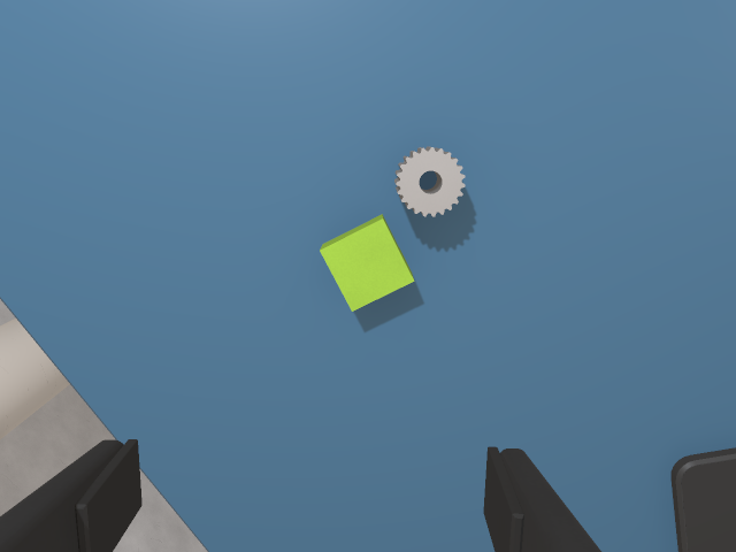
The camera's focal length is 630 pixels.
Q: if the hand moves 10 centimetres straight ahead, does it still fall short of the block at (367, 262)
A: yes
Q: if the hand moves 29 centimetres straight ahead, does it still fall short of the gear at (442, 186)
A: no
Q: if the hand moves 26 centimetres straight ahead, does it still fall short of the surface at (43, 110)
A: no
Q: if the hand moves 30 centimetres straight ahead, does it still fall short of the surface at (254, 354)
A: no
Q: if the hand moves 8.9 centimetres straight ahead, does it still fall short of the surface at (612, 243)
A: yes
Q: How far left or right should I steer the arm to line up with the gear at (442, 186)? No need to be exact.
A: right by 4 centimetres
